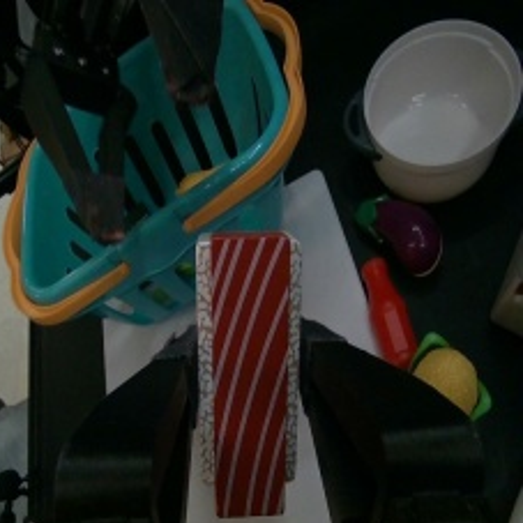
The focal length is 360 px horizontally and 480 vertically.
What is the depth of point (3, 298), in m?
1.703
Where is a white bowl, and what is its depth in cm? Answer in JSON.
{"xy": [441, 104], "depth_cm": 35.2}
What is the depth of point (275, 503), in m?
0.123
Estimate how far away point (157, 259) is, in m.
0.278
